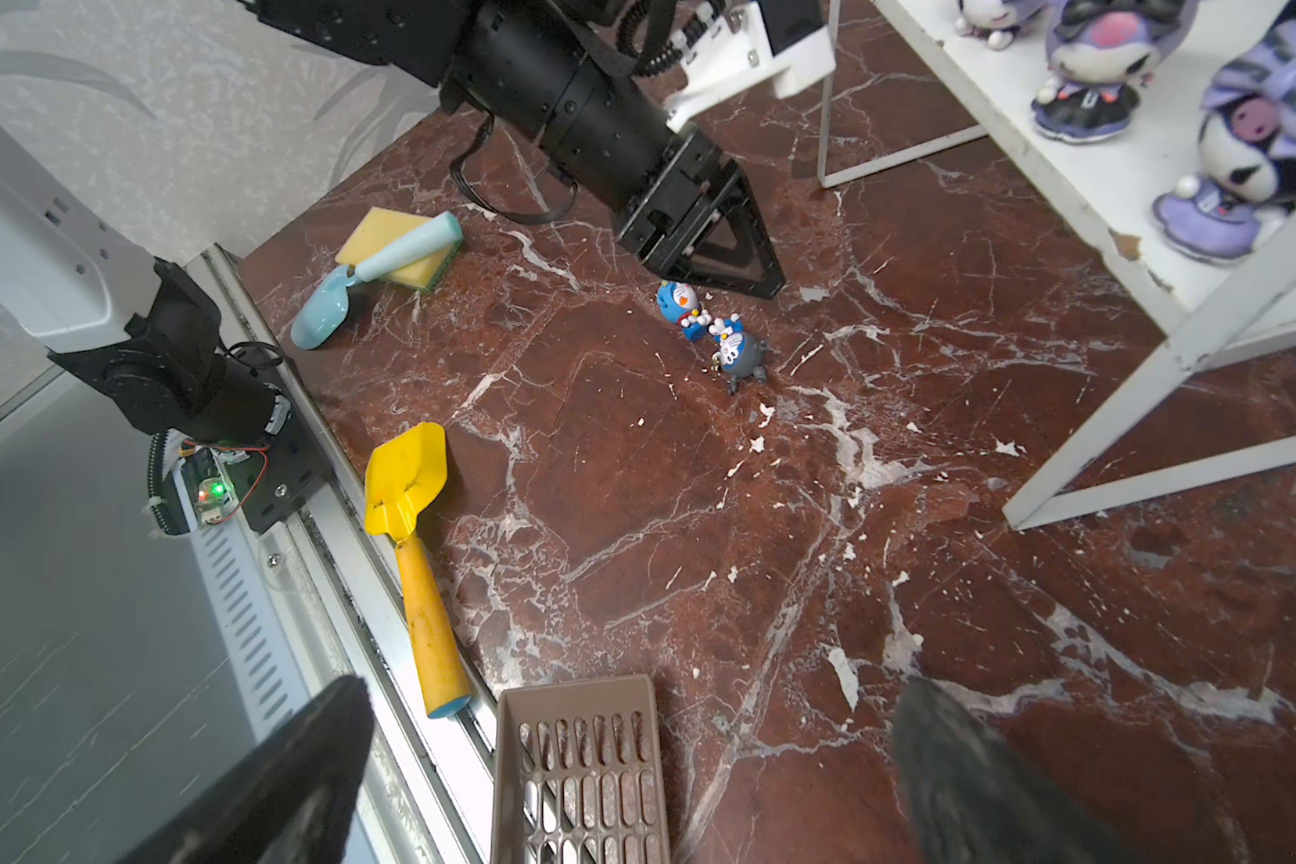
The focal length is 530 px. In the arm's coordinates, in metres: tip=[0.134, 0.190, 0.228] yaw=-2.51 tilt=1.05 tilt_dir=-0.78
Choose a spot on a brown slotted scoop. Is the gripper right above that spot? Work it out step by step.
Brown slotted scoop: pixel (578, 783)
Where the gripper would land: (731, 734)
Offset right in the picture ≈ -0.082 m
Offset up in the picture ≈ -0.019 m
Picture right, in the arm's axes = (cos(yaw), sin(yaw)) = (cos(-2.51), sin(-2.51)) = (-0.807, -0.590)
Picture up, in the arm's axes = (-sin(yaw), cos(yaw)) = (0.590, -0.807)
Move = offset right * picture right + offset up * picture up = -0.082 * (-0.807, -0.590) + (-0.019) * (0.590, -0.807) = (0.055, 0.064) m
Target = tip + move = (0.134, 0.190) + (0.055, 0.064) = (0.189, 0.254) m
Distance to move = sqrt(0.055^2 + 0.064^2) = 0.084 m
Lined up (within 0.02 m)? 0.084 >= 0.02, so no
